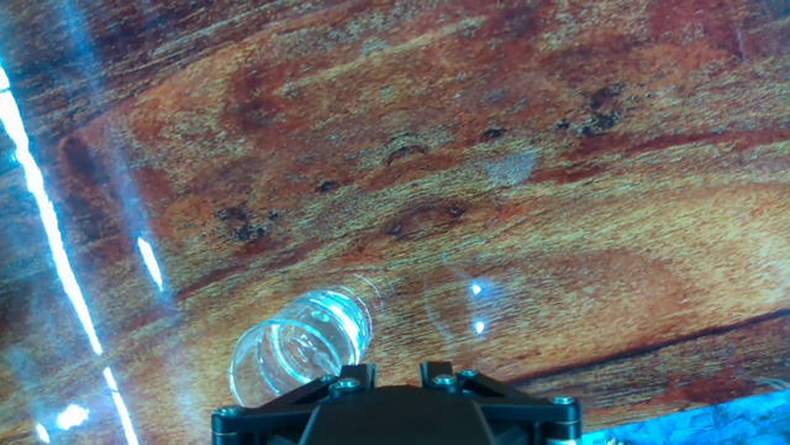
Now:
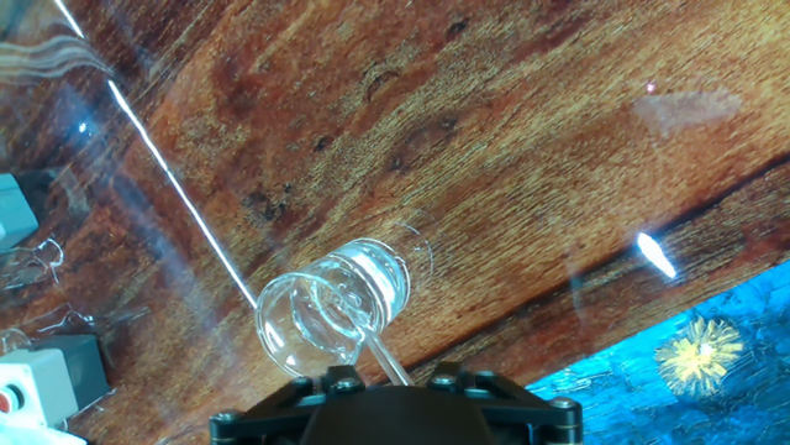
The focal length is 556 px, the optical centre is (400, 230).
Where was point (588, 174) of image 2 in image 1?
[562, 295]
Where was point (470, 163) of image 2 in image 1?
[465, 252]
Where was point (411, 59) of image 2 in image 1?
[441, 144]
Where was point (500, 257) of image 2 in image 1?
[464, 342]
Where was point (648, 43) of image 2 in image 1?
[644, 207]
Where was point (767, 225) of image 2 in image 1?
[686, 378]
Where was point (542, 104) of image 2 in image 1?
[544, 224]
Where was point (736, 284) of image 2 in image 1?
[649, 418]
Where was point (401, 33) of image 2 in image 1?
[440, 119]
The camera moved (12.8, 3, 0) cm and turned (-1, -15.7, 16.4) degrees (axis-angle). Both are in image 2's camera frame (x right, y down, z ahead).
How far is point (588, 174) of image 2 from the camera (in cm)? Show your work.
Match in image 1: (562, 295)
Lens distortion: small
Corrected for the turn = (562, 295) rotated by (1, 15.7, -16.4) degrees = (757, 215)
Parallax in x = 757 - 588 = 169 px
Pixels from centre = 757 - 400 = 357 px
Depth = (focal length * move right - pixels from centre * move ahead) / parallax = (556 * 12.8 - 357 * 0) / 169 = (7116.8 - 0) / 169 = 7116.8 / 169 = 42.1 cm
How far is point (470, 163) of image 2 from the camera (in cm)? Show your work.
Match in image 1: (465, 252)
Lens distortion: small
Corrected for the turn = (465, 252) rotated by (1, 15.7, -16.4) degrees = (629, 200)
Parallax in x = 629 - 470 = 159 px
Pixels from centre = 629 - 400 = 229 px
Depth = (focal length * move right - pixels from centre * move ahead) / parallax = (556 * 12.8 - 229 * 0) / 159 = (7116.8 - 0) / 159 = 7116.8 / 159 = 44.8 cm
